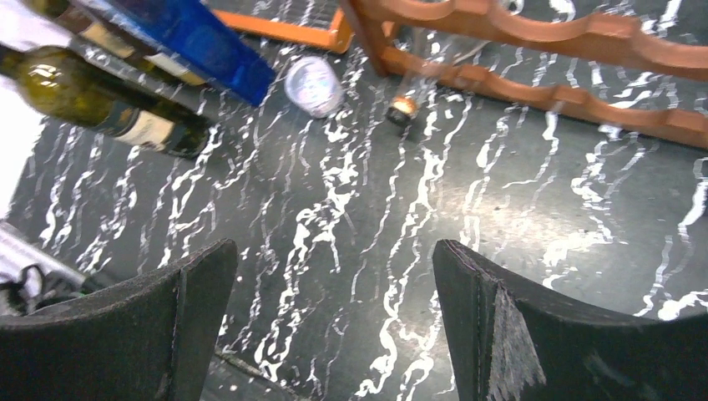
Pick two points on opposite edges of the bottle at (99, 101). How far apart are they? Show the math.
Real size ≈ 6.4 cm
Edges: (90, 128), (110, 74)
Apparent size = √((110 - 90)² + (128 - 74)²) = 58 px
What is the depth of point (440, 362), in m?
0.390
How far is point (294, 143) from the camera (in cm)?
48.2
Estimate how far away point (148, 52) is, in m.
0.439
